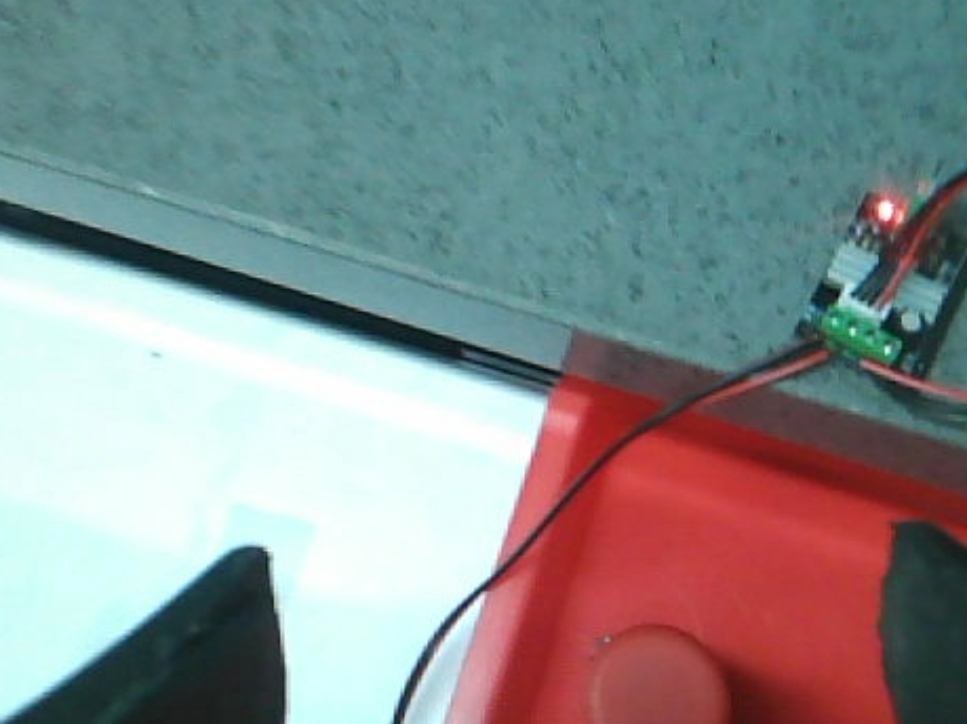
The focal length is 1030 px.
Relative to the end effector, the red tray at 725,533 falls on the right.
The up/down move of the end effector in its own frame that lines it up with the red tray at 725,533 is 115 mm down.
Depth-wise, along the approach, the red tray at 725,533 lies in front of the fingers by 205 mm.
